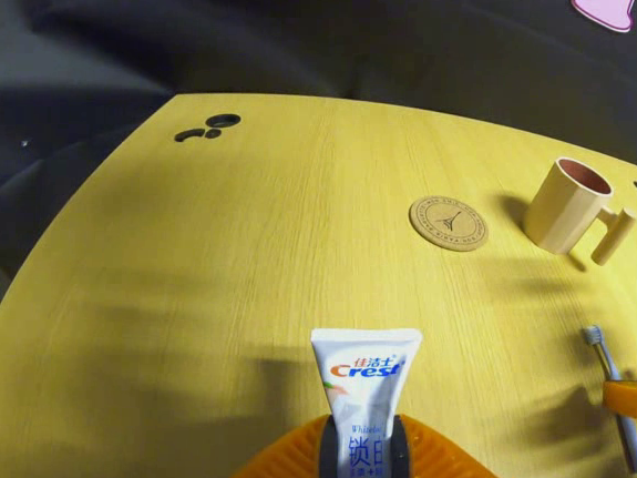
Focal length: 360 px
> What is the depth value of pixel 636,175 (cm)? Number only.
59
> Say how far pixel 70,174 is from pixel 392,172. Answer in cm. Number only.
60
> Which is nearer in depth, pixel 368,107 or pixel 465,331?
pixel 465,331
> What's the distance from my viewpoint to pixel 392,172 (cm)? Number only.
46
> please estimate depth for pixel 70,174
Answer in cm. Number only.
56
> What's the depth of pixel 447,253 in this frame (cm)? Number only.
35
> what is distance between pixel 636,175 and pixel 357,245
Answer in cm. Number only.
78
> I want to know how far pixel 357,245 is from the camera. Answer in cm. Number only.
35
